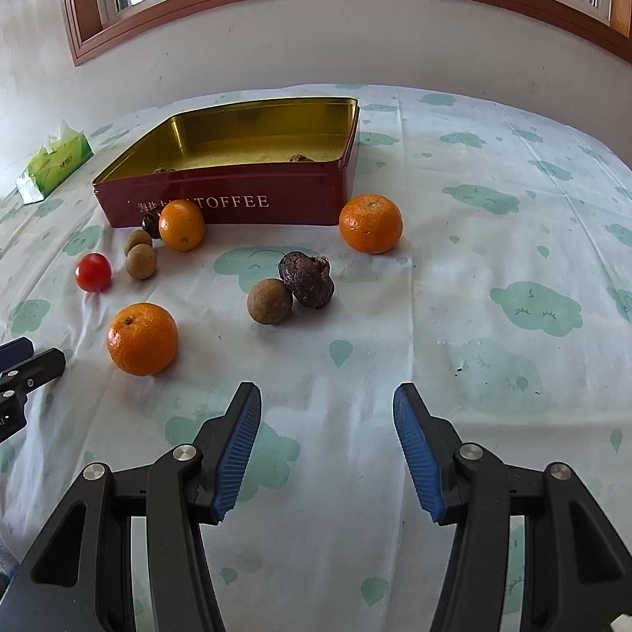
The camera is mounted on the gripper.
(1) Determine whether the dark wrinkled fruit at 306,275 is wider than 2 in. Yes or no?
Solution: No
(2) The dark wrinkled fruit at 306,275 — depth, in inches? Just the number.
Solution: 6.5
